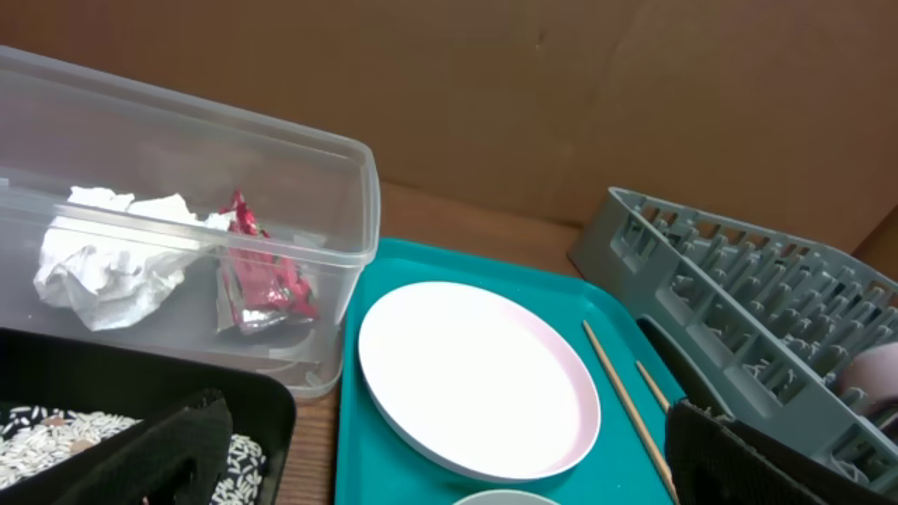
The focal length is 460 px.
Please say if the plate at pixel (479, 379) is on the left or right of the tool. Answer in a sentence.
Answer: To bring the tool in line with the plate at pixel (479, 379), nudge it right.
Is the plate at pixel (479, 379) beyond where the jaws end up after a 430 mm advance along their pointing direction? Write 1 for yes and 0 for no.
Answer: 0
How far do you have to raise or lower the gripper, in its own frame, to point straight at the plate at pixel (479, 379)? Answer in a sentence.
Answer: For the arm to point straight at the plate at pixel (479, 379), its up/down shift in the end effector's frame is 167 mm down.
